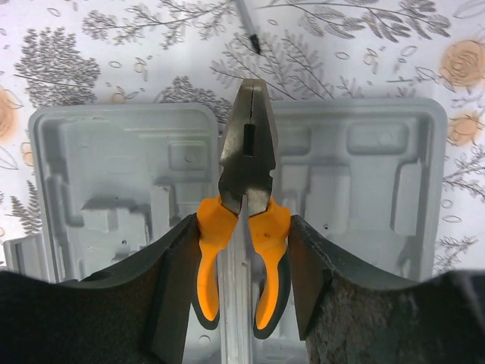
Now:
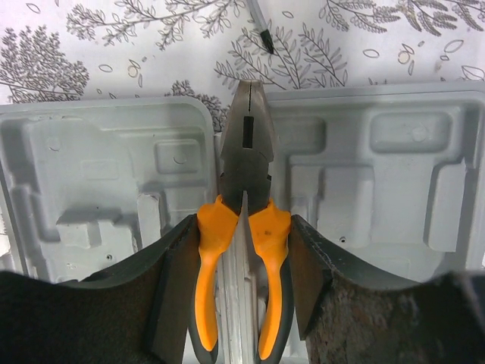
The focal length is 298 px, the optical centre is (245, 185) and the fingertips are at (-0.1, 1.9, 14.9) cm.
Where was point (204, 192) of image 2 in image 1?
[209, 187]
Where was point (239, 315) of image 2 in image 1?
[235, 296]
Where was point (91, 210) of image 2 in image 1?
[111, 200]
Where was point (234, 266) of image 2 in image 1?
[232, 252]
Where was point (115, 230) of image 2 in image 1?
[131, 218]
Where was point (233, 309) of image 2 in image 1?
[230, 292]
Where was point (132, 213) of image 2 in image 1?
[146, 204]
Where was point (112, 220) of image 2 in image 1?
[128, 208]
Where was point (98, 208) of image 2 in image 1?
[117, 198]
